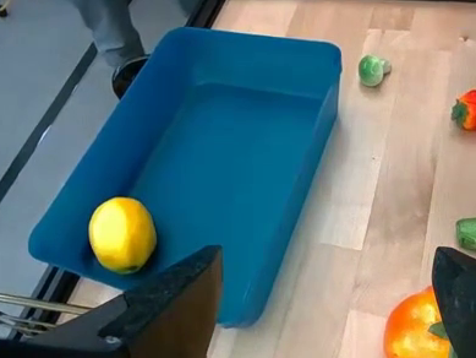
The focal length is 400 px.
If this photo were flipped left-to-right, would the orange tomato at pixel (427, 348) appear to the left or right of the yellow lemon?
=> left
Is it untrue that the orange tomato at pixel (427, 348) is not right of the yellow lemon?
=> yes
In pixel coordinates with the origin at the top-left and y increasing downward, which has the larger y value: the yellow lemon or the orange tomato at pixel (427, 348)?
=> the orange tomato
